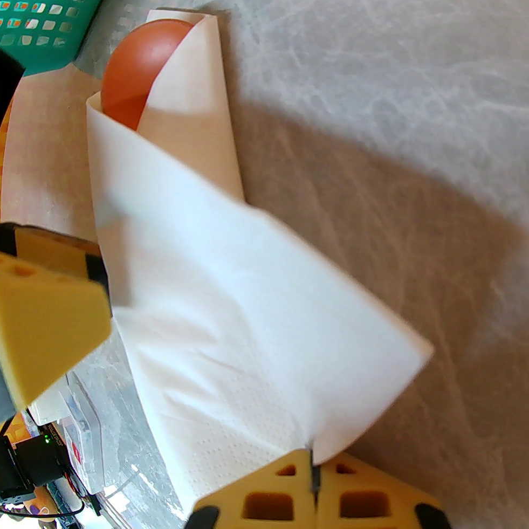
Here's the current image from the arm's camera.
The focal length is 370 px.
The estimated depth of the napkin @ <260, 353> from the camera is 3.4 in.
To bring the tool in line with the napkin @ <260, 353>, nudge it left.
To line the gripper up with the napkin @ <260, 353> in its own frame, it must move 1.1 in up.
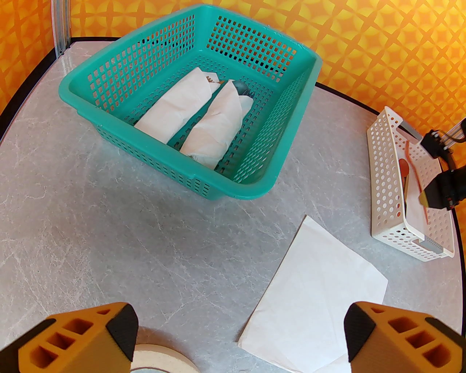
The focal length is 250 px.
The estimated depth of the tape roll @ <149, 356> from the camera is 7.0 in.
To bring the tool in line with the white paper napkin @ <293, 329>, nudge it right.
To line the gripper up with the white paper napkin @ <293, 329> in its own frame, it must move 7.2 in down.
